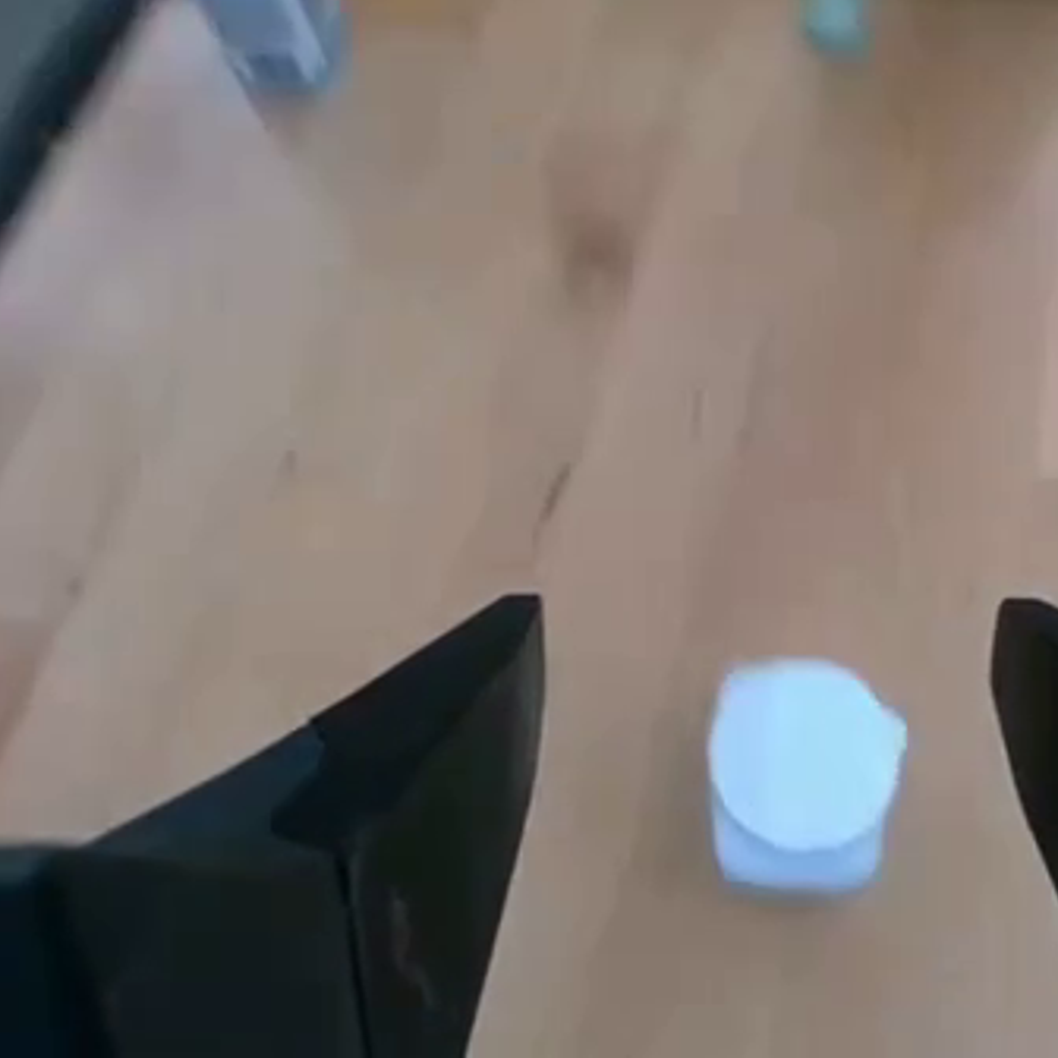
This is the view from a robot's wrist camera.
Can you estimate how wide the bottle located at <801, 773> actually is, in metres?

0.039 m

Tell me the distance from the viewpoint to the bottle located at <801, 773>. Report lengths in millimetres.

205 mm

